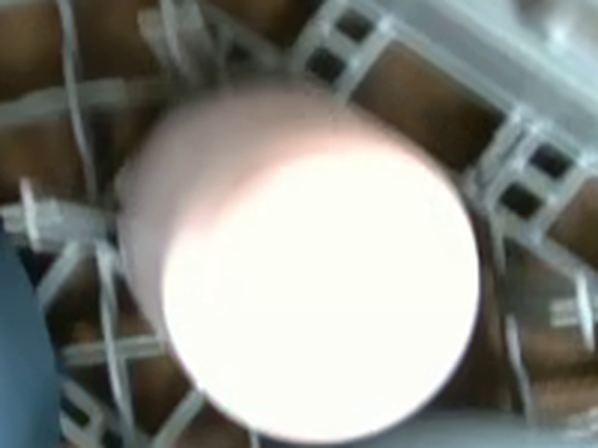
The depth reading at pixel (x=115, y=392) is 290 mm.
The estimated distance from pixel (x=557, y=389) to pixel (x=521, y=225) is 49 mm.
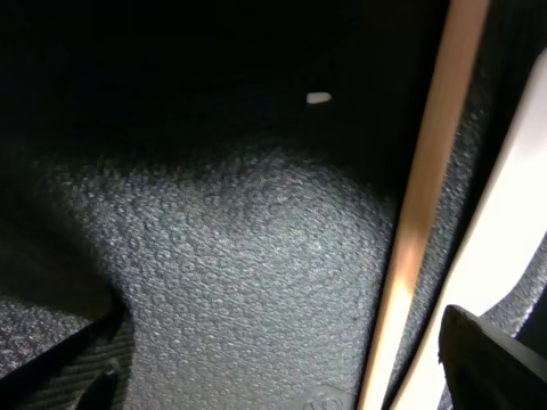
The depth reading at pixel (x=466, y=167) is 82 mm.
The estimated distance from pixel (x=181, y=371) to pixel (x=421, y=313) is 73 mm.
